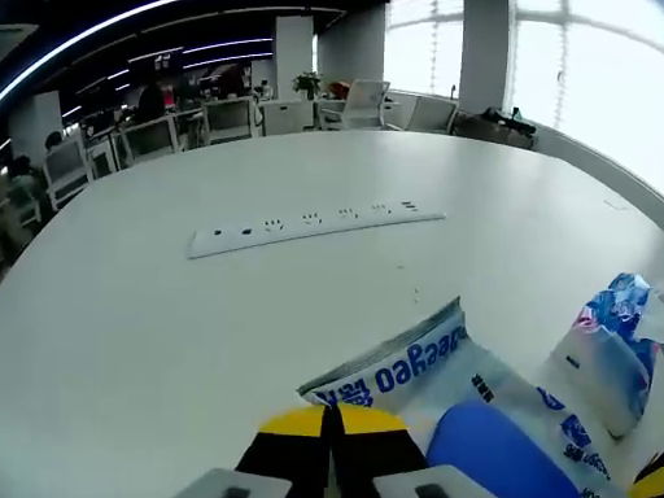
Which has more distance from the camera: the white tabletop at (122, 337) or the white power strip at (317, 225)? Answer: The white power strip
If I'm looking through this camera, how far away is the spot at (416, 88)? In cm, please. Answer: 293.4 centimeters
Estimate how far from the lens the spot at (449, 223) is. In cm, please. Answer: 30.9 centimeters
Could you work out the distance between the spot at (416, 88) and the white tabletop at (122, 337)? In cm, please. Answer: 369.8 centimeters
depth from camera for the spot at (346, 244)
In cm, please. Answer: 26.5 centimeters
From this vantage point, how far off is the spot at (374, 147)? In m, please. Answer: 0.621 meters
